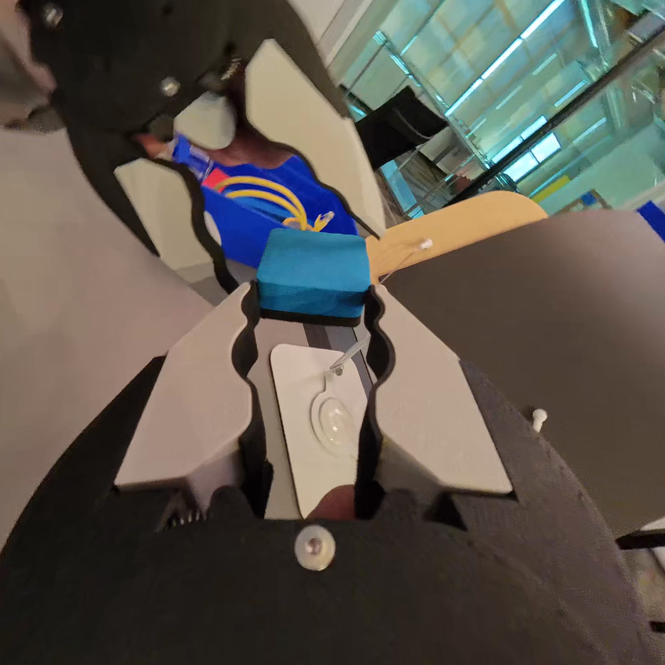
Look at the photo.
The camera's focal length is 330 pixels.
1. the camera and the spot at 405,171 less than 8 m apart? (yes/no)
yes
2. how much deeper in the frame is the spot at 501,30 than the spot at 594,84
about 3.27 m
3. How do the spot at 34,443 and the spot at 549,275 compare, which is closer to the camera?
the spot at 34,443
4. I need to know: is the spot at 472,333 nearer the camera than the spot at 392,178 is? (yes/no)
yes
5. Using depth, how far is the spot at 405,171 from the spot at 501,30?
about 2.32 m
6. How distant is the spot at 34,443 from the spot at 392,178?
about 4.55 m
